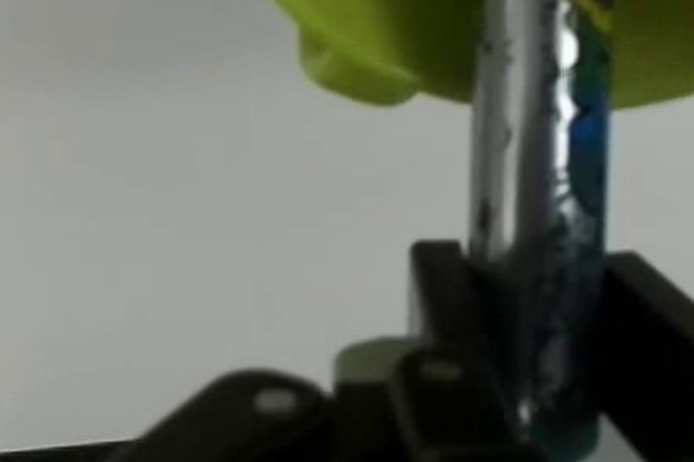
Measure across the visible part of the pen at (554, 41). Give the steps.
Physical span: about 1.6 cm
Opposite edges: (480, 39), (606, 43)
Apparent span = sqrt((606 - 480)^2 + (43 - 39)^2) = 126 px
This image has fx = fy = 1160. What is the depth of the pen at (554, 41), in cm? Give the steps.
Distance = focal length * physical span / apparent span = 1160 * 1.6 / 126 = 14.7 cm
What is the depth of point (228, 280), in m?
0.394
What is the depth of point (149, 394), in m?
0.466
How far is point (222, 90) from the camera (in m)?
0.316
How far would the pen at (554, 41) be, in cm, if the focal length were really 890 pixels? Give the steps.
Distance = focal length * physical span / apparent span = 890 * 1.6 / 126 = 11.3 cm
